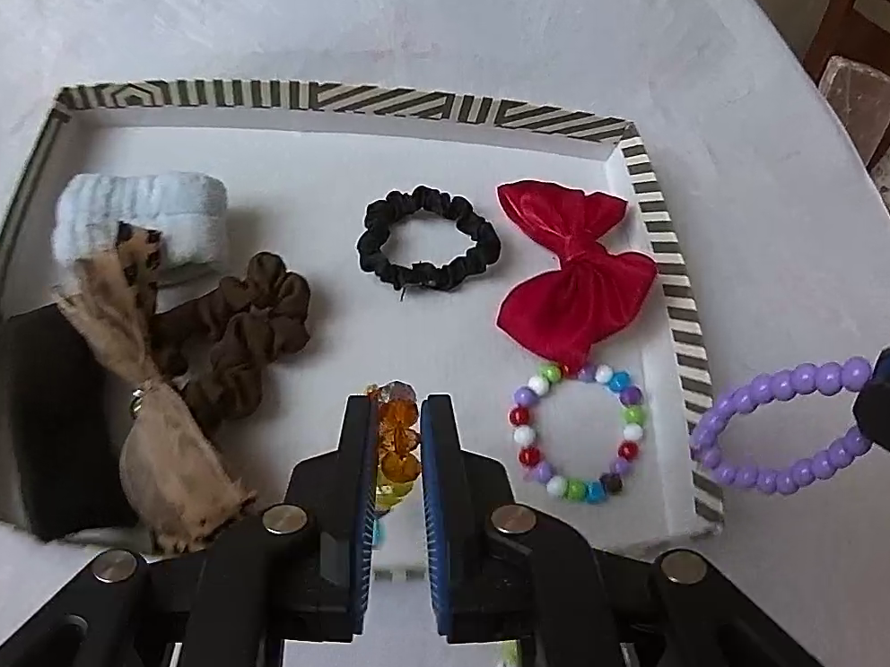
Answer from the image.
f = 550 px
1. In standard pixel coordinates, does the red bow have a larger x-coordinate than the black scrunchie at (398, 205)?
Yes.
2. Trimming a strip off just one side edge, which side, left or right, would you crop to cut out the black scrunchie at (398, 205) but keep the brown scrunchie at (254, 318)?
Right.
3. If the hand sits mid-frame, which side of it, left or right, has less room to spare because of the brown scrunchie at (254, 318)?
Left.
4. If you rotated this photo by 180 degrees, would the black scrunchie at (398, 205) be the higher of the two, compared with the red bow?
No.
